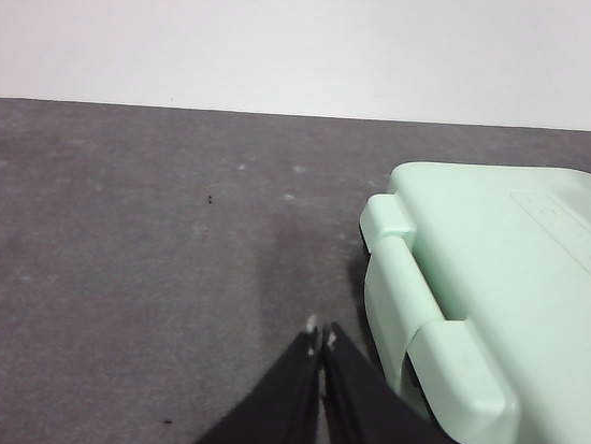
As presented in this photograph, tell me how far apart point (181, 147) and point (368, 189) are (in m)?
0.224

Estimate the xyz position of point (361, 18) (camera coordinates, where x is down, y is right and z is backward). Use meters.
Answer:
(-0.277, 0.090, -0.664)

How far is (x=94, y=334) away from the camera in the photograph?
30.5cm

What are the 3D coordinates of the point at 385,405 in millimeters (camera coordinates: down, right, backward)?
(30, 15, -80)

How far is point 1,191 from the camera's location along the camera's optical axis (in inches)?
17.71

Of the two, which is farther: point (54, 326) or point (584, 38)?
point (584, 38)

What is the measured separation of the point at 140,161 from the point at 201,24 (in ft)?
0.766

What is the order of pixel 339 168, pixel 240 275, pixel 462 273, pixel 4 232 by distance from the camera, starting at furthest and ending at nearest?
pixel 339 168, pixel 4 232, pixel 240 275, pixel 462 273

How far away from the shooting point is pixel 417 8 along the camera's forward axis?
66.2 centimetres

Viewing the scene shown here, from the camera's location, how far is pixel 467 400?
177mm

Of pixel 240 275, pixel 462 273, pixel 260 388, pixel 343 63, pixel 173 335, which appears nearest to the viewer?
pixel 260 388

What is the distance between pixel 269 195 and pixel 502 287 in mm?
297

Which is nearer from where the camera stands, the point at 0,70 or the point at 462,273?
the point at 462,273

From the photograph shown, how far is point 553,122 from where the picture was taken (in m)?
0.763

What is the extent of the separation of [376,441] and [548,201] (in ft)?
0.930

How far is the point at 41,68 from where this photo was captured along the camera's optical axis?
661 millimetres

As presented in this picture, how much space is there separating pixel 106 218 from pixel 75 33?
34.6 centimetres

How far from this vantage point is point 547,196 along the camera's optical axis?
0.314 m

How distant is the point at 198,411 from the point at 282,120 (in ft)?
1.619

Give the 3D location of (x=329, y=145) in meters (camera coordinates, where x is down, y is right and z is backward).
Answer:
(-0.097, 0.043, -0.620)

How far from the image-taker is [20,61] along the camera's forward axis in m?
0.655

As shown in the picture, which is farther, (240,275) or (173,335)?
(240,275)

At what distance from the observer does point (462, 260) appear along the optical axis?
242mm
